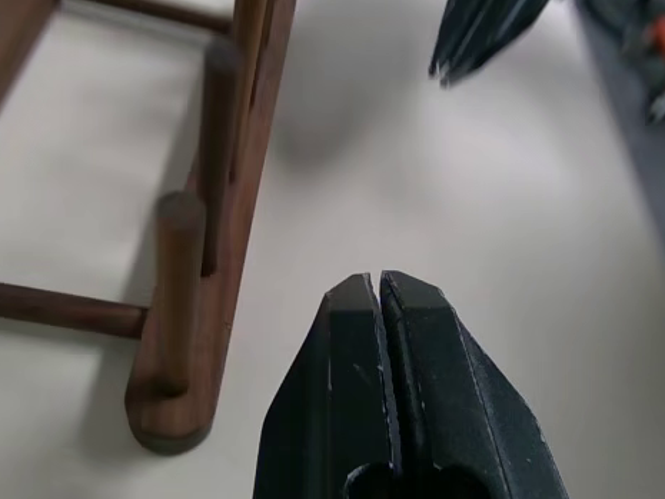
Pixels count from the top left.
How far away does the spot at pixel (311, 120) sit from the point where this was shot?
1) 24 centimetres
2) 14 centimetres
3) 9 centimetres
4) 41 centimetres
=> 1) 24 centimetres
What is the depth value of the spot at pixel (65, 37)?
1) 44 centimetres
2) 24 centimetres
=> 2) 24 centimetres
Depth check: which is nearer the camera, the spot at pixel (73, 265) or the spot at pixel (209, 77)?
1) the spot at pixel (73, 265)
2) the spot at pixel (209, 77)
=> 2) the spot at pixel (209, 77)
How much depth separates the spot at pixel (10, 425) from the spot at pixel (115, 286)? A rough figure will do.
=> 3 centimetres
